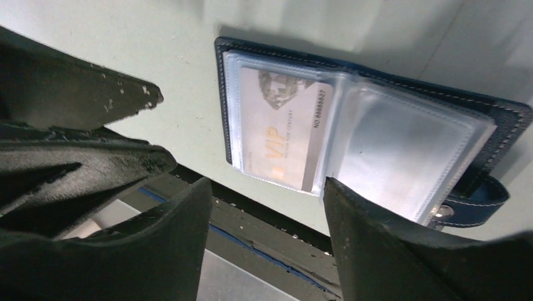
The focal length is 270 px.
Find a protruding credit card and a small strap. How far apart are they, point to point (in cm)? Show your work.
Protruding credit card: pixel (285, 101), depth ≈ 15.7 cm
Small strap: pixel (474, 209), depth ≈ 14.0 cm
Offset in the image plane ≈ 11.5 cm
Depth offset = 15.7 − 14.0 = 1.7 cm
Total distance = √(offset in the image plane² + depth offset²) = √(11.5² + 1.7²) = 11.6 cm
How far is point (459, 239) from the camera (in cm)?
6.8
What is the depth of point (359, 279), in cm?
9.2
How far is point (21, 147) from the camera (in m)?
0.089
